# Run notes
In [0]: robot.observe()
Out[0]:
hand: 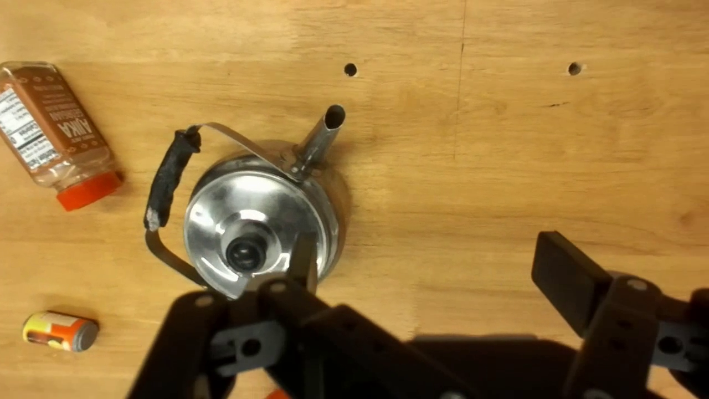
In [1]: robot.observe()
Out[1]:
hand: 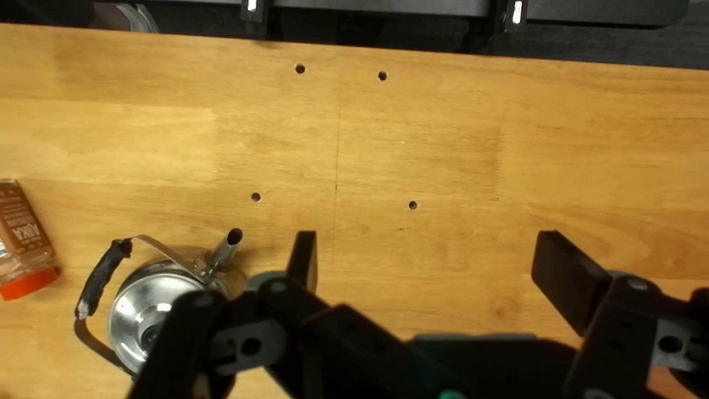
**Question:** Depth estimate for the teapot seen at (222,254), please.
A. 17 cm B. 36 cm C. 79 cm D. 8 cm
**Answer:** B

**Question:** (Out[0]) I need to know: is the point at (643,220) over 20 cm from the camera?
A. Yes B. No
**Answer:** A

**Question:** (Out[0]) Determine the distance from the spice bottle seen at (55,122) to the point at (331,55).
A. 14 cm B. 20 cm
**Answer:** B

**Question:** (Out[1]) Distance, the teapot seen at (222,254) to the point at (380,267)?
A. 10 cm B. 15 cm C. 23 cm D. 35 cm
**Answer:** B

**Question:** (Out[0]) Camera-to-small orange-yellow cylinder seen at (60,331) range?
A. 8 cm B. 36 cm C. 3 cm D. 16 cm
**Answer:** B

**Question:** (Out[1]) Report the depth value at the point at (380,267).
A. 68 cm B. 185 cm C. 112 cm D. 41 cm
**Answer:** D

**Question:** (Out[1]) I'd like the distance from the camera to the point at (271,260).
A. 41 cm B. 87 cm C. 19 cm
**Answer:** A

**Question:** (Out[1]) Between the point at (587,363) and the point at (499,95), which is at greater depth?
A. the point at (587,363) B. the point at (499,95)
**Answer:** B

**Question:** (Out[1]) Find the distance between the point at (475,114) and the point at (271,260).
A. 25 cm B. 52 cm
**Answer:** A

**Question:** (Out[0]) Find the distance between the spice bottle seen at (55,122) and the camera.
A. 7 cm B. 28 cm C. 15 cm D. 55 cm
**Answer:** B

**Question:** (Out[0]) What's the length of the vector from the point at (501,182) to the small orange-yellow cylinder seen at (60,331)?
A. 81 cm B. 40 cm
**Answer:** B

